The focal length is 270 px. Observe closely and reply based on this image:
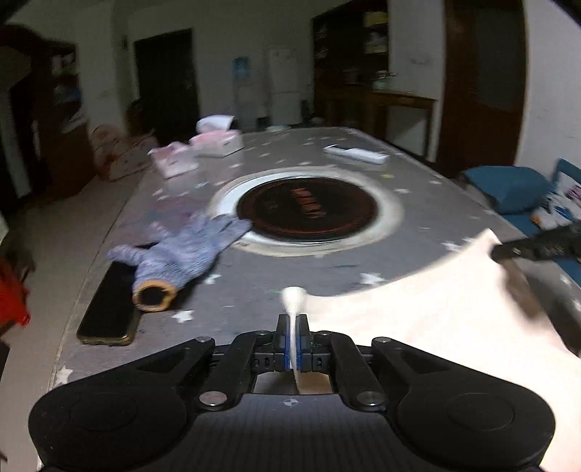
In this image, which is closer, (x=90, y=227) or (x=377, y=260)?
(x=377, y=260)

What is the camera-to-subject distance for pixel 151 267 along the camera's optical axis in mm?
258

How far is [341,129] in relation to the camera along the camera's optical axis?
0.927 m

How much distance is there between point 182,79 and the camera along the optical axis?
3.552m

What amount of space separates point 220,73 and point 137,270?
15.545 feet

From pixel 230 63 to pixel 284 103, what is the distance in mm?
1226

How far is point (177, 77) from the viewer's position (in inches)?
137.77

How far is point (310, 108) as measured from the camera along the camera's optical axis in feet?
13.834

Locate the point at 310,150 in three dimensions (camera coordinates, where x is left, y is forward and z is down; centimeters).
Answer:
(-4.9, 68.5, -28.3)

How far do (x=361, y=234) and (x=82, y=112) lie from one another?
13.898 feet

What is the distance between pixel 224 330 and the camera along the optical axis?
23.6 centimetres

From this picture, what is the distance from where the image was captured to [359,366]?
0.076 metres

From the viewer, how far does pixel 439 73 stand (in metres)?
1.734

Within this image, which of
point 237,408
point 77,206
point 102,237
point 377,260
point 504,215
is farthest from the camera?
point 77,206

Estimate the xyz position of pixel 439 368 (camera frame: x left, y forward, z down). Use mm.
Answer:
(-46, 70, 35)

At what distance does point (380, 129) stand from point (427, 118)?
0.821 meters

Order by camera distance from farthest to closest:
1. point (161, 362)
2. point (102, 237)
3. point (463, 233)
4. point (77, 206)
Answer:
point (77, 206) > point (102, 237) > point (463, 233) > point (161, 362)

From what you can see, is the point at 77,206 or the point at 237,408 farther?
the point at 77,206

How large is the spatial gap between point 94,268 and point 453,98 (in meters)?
2.633

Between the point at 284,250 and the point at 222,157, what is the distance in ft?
1.502

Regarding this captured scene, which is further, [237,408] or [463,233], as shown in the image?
[463,233]

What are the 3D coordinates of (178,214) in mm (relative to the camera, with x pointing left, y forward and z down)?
(192, 425, -69)

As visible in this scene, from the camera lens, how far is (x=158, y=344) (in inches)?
8.71
